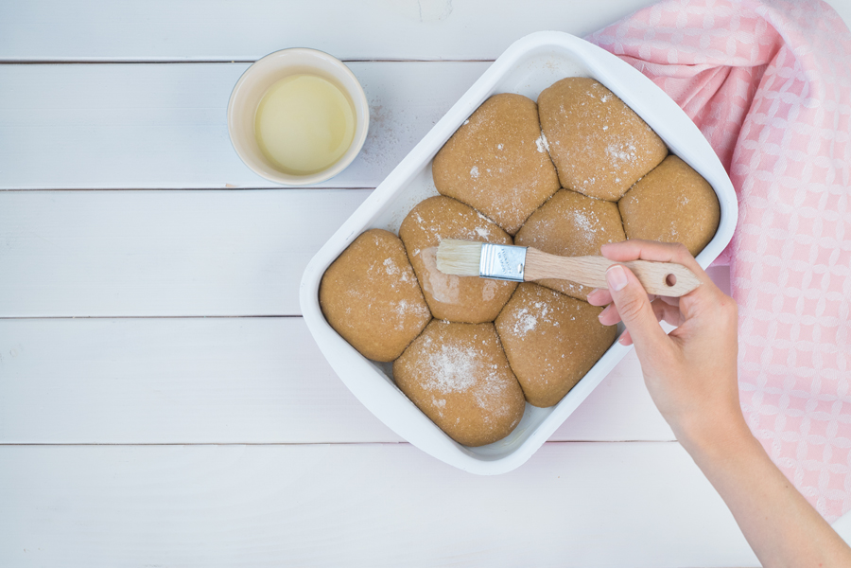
1. what's the real distance the wooden brush handle at pixel (599,268) to the pastry brush at pixel (554,267)
Round it.
3 cm
2. How far back from the lens is the pastry brush? Round it.
41 cm
3. Let me know whether the bowl rim is farther from the camera than 25 cm. True or false?
true
4. How far does pixel (269,238) sit from the bowl rim at pixel (356,100)? Round it.
14 cm
5. depth from camera for the dough ball at pixel (498,161)
Round it.
46 cm
6. The wooden brush handle is how far from the camera? Round it.
40 cm
7. I need to know: is pixel (269,238) nearer the camera than pixel (504,326) is? True or false?
false
8. Does the camera see pixel (686,199) at a greater distance than pixel (207,254)? True or false?
false
